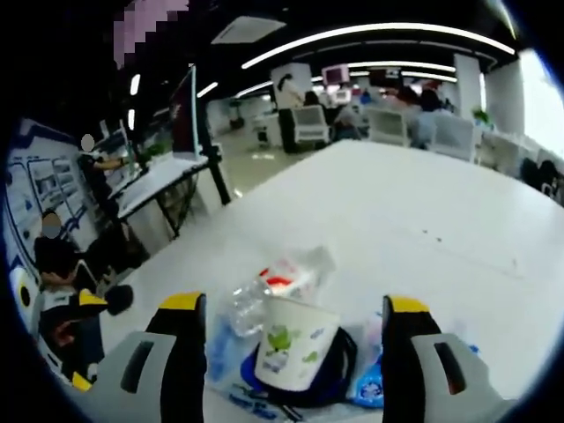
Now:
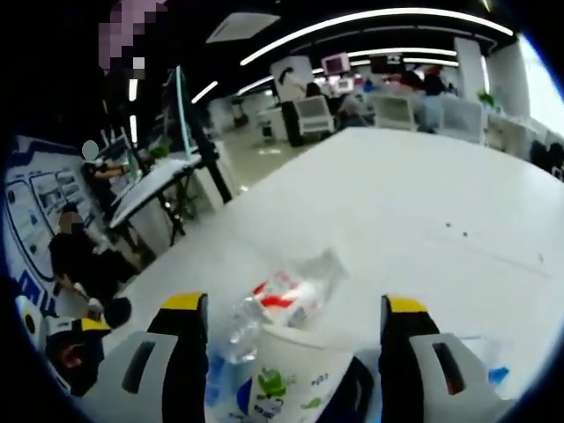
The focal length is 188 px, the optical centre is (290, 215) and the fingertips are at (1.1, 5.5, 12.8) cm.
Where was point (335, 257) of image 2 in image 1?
[326, 253]
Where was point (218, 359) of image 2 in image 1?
[225, 328]
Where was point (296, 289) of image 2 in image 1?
[295, 273]
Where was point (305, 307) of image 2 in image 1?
[301, 289]
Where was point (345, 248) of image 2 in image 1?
[335, 247]
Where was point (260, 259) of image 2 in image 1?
[259, 254]
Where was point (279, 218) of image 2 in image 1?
[277, 220]
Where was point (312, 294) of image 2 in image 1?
[307, 279]
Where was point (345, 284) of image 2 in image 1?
[333, 274]
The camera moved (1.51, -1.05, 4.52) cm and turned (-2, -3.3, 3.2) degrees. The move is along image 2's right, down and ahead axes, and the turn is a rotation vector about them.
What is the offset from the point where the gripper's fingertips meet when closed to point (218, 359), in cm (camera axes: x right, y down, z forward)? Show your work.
Match in image 1: (225, 328)
Lens distortion: too large to triangulate
Depth ~ 15.2 cm
Right of the camera ~ -8.2 cm
Down from the camera ~ 16.2 cm
Offset = (right, down, depth) - fingertips = (-8.2, 16.2, 15.2) - (1.1, 5.5, 12.8) = (-9.3, 10.7, 2.4) cm
Between the fingers? no
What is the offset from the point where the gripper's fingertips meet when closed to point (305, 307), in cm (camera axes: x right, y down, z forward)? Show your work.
Match in image 1: (301, 289)
Lens distortion: too large to triangulate
Depth ~ 16.1 cm
Right of the camera ~ 1.4 cm
Down from the camera ~ 8.7 cm
Offset = (right, down, depth) - fingertips = (1.4, 8.7, 16.1) - (1.1, 5.5, 12.8) = (0.3, 3.2, 3.3) cm
Between the fingers? no
